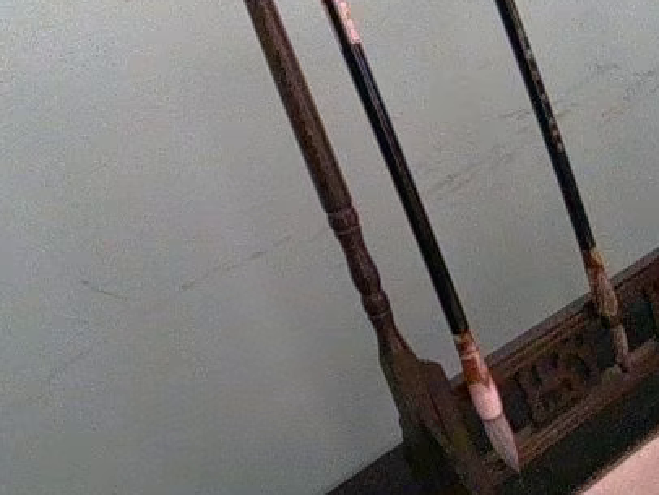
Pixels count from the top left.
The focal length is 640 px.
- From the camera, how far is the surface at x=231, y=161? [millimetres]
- Approximately 402 millimetres.
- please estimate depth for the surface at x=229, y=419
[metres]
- Somewhere near 0.427 metres.
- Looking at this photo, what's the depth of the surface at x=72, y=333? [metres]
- 0.387 metres or so.
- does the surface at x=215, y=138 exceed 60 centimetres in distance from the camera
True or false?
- False.
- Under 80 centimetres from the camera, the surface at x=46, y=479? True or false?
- True.
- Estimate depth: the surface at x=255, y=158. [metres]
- The surface at x=255, y=158 sits about 0.406 metres away.
